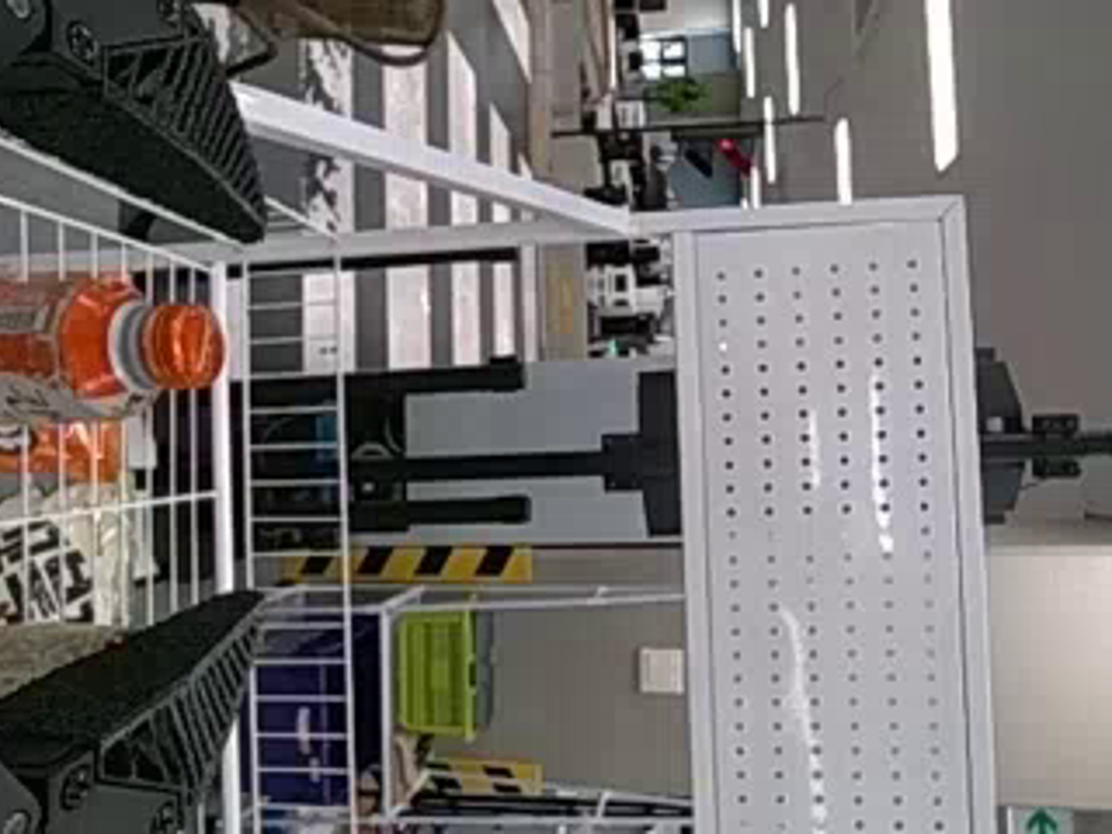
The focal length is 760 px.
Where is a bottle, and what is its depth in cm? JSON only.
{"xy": [53, 352], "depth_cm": 29.6}
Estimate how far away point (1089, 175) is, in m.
2.66
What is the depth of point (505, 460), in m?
1.46
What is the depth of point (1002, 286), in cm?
317.4
